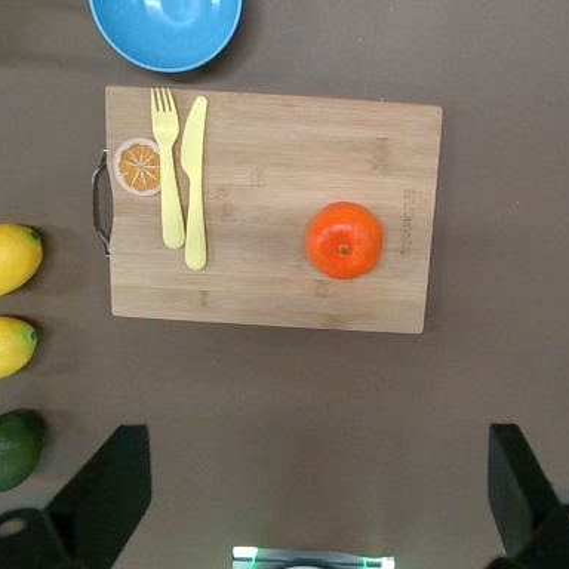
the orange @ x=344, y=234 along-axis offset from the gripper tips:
36.6 centimeters
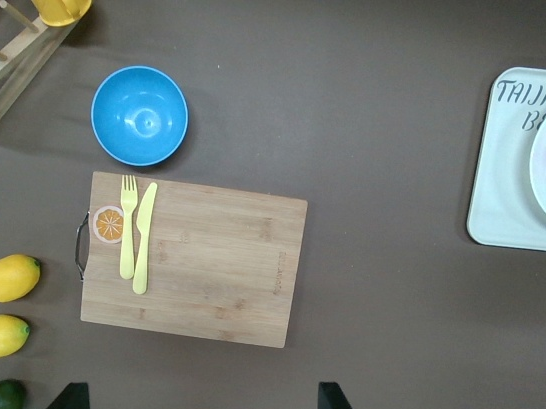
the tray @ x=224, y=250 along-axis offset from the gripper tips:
43.8 centimeters
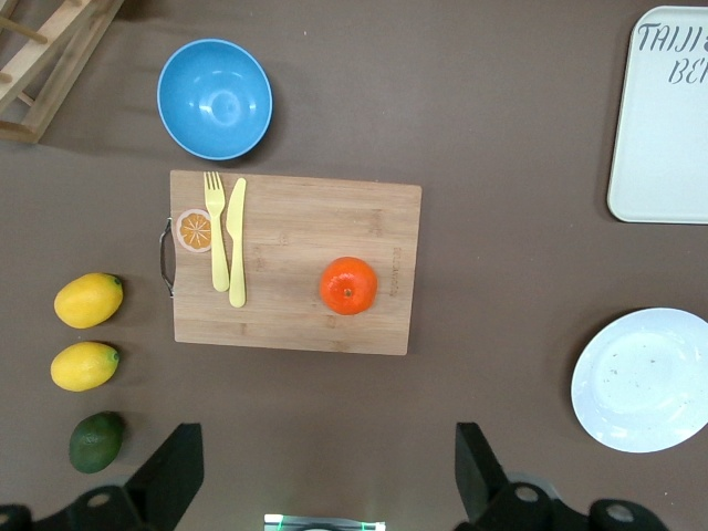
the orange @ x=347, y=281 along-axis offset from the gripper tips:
36.6 centimeters
